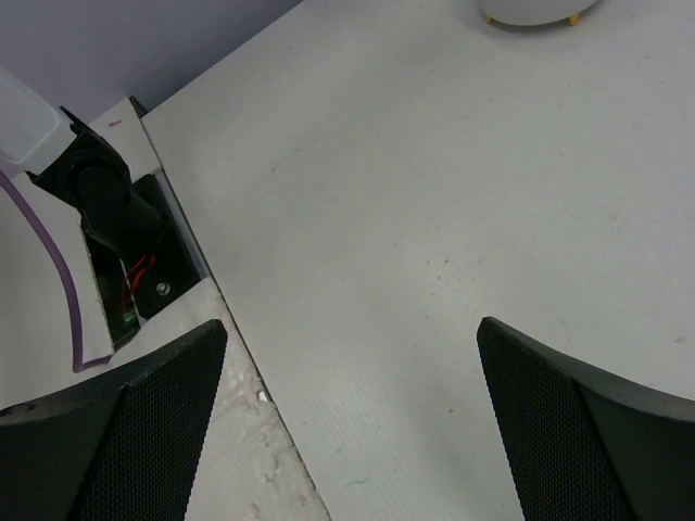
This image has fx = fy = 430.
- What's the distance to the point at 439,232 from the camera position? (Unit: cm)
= 37.6
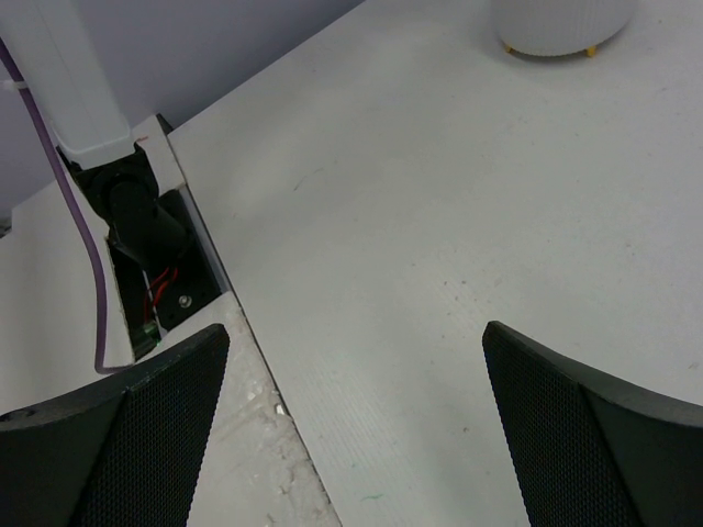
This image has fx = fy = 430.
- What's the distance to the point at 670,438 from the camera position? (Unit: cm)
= 6.1
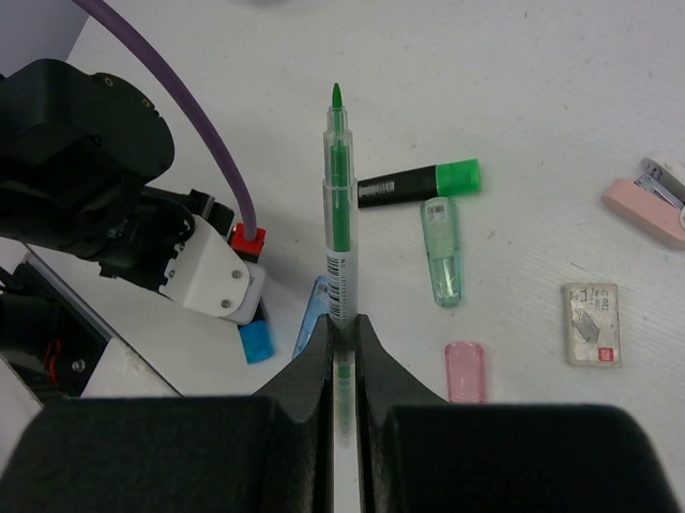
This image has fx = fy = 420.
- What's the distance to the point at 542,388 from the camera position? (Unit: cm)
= 28.9
